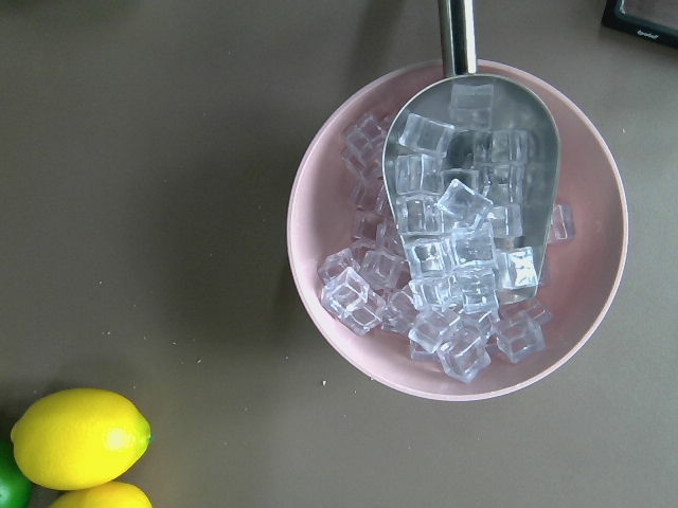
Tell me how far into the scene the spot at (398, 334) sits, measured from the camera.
33.3cm.
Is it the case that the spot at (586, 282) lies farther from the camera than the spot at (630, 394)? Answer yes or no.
No.
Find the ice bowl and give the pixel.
(305, 212)
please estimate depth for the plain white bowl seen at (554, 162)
There isn't a plain white bowl in this view.
